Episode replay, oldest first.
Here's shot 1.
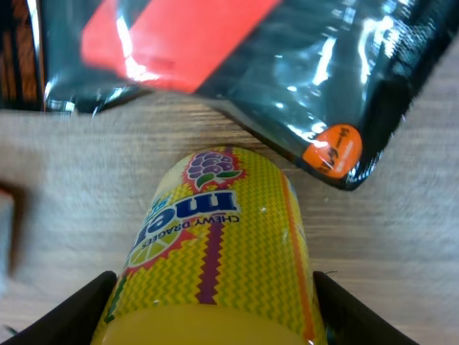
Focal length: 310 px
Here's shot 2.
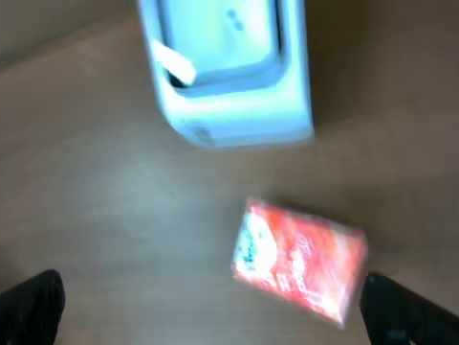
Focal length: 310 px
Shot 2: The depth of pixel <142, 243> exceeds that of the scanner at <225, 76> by 3.5 in.
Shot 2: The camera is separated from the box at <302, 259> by 7.8 in.
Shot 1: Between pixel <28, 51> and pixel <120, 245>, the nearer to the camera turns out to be pixel <28, 51>.
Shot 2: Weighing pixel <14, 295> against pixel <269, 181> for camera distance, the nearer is pixel <14, 295>.
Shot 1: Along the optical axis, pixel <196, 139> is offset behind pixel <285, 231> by 1.4 in.
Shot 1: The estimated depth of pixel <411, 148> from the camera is 4.6 in.
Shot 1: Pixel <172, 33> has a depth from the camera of 3.3 in.
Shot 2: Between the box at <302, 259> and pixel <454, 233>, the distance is 3.7 in.
